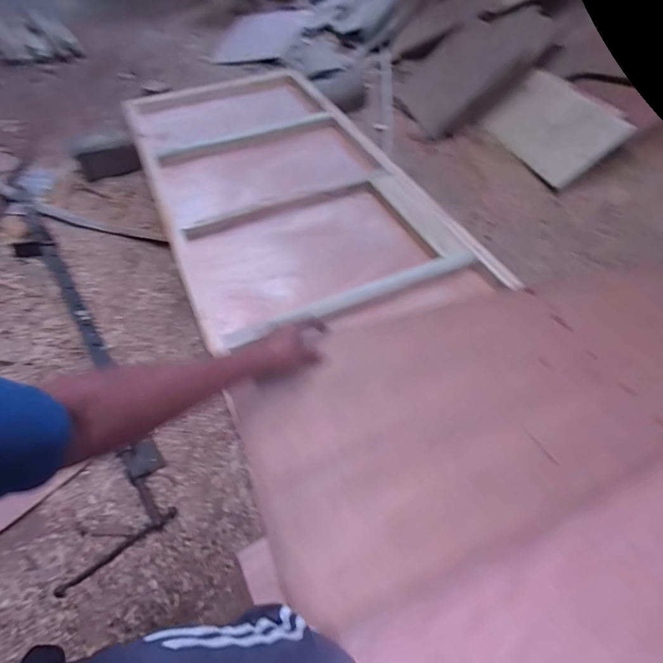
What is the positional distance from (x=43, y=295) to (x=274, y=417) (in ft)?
2.873

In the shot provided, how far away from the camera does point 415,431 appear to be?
1.976 ft

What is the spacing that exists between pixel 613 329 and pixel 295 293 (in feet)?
2.392

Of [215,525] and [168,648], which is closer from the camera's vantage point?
[168,648]

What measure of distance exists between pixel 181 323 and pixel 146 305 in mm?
114

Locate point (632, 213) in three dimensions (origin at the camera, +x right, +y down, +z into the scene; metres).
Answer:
(0.997, -0.390, 1.262)

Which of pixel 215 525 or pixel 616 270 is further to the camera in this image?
pixel 616 270

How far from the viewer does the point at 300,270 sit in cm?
93.4

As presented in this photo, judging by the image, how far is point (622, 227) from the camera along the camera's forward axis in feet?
4.210

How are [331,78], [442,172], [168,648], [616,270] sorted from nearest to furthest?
1. [168,648]
2. [616,270]
3. [442,172]
4. [331,78]

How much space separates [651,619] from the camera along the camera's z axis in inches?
19.65

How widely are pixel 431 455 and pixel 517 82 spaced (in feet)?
4.957

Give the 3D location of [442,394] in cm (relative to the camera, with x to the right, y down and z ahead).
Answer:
(18.6, 10.6, 64.2)

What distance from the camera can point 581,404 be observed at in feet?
2.198

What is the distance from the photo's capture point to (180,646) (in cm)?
34.5

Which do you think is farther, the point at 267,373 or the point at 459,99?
the point at 459,99

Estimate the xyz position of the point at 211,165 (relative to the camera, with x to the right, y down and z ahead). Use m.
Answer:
(-0.392, -0.541, 1.242)

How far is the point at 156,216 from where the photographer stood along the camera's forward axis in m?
1.275

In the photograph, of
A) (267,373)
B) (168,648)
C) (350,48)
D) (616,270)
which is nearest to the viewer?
(168,648)

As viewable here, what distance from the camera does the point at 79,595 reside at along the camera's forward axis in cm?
66.4

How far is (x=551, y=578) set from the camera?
52.2cm

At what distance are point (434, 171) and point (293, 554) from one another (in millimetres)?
1391

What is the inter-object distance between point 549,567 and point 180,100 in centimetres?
183.2
